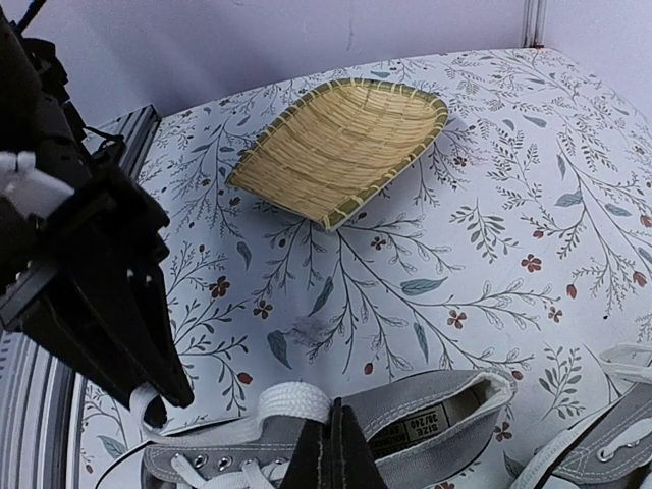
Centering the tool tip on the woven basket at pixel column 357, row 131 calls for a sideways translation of 1.3 in right.
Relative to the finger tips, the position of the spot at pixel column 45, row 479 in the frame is lower.
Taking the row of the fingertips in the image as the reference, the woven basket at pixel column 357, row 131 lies above it.
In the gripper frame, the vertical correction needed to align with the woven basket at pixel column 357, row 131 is 1.6 in up.
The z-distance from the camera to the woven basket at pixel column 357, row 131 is 14.2 in.
